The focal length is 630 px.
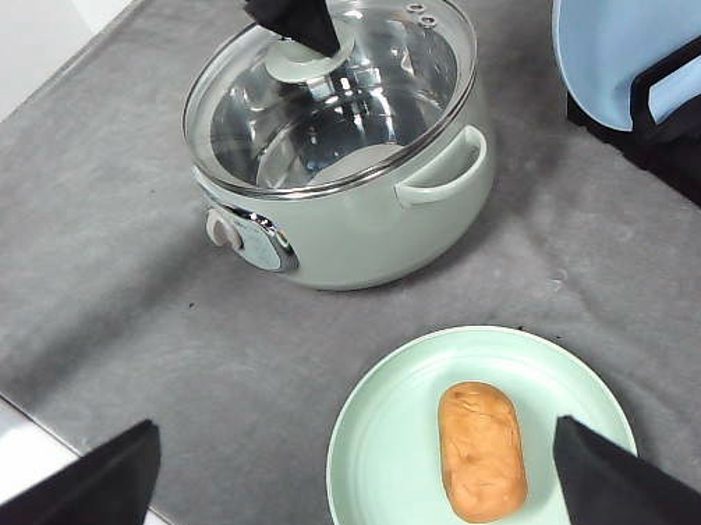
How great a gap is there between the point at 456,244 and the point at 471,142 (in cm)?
11.5

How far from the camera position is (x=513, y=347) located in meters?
0.450

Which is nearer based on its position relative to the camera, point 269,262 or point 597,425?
point 597,425

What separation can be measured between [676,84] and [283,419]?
42.7 centimetres

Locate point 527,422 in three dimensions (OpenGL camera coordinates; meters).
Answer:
(0.121, -0.110, -0.428)

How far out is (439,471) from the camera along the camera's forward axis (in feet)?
1.393

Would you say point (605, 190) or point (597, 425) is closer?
point (597, 425)

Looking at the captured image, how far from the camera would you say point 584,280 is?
48.7cm

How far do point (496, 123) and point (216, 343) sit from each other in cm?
33.5

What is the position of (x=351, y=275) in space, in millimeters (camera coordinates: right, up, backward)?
(1, -10, -491)

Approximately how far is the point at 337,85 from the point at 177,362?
0.930ft

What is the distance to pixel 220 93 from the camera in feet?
1.768

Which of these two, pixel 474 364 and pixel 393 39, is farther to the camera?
pixel 393 39

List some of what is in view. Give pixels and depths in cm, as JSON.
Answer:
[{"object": "pale green plate", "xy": [389, 514], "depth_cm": 41.6}, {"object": "blue plate", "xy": [637, 27], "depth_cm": 51.8}, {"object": "sage-green steamer", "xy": [360, 234], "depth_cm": 45.6}, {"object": "orange-brown potato", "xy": [480, 450], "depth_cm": 38.5}, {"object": "grey cloth", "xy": [109, 275], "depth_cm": 63.7}]

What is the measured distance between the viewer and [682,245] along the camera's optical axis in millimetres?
482

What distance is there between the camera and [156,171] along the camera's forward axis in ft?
2.345

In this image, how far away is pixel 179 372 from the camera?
541 millimetres

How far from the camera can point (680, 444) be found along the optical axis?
399mm
